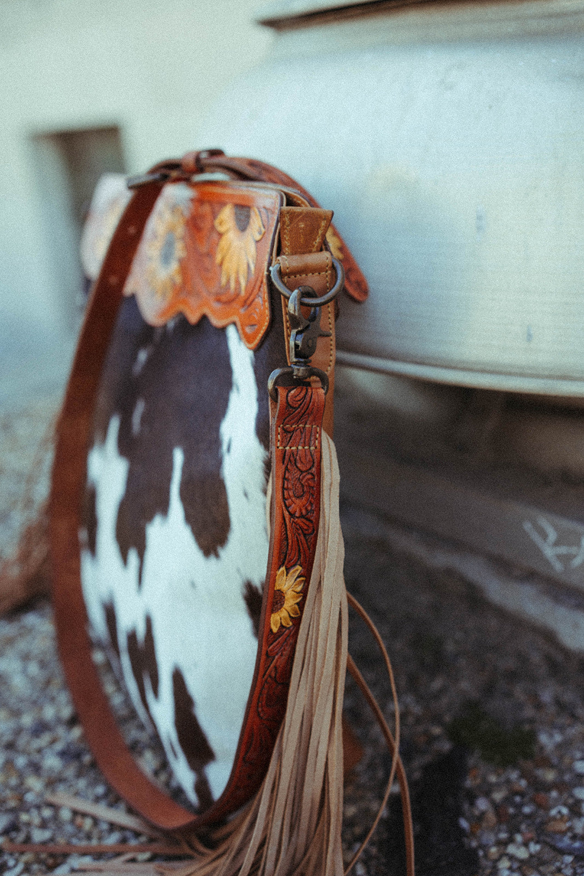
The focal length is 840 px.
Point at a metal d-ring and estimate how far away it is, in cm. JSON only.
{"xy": [309, 300], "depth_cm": 42.9}
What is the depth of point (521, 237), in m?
0.48
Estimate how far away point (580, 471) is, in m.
0.67
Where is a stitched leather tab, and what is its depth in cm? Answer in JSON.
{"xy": [319, 283], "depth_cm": 44.5}
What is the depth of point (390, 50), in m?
0.54
